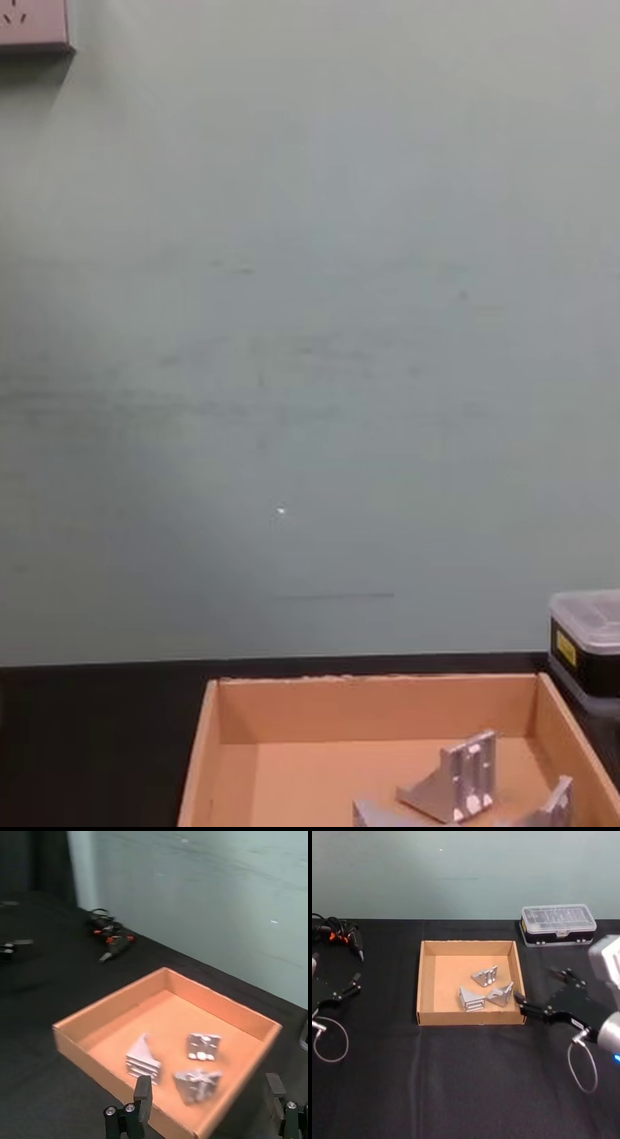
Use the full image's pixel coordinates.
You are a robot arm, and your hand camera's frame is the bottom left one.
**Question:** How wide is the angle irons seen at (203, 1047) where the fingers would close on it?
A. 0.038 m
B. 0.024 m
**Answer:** A

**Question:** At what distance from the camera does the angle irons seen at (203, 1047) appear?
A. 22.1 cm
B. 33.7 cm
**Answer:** B

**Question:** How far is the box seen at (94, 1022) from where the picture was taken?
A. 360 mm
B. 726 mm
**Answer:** A

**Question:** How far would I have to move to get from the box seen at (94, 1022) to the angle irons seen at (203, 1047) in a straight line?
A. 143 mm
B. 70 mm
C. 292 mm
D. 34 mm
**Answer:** A

